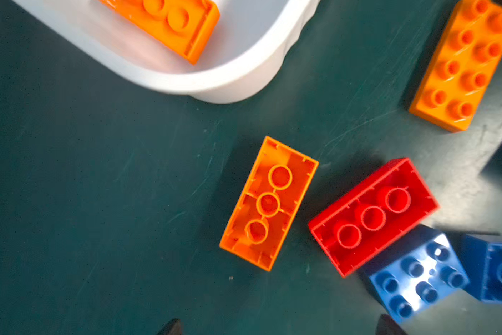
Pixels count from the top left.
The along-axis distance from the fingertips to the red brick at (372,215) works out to 0.056 meters.
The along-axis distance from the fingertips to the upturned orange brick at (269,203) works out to 0.058 meters.
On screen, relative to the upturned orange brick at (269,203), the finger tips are lower.
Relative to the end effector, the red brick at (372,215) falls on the right.
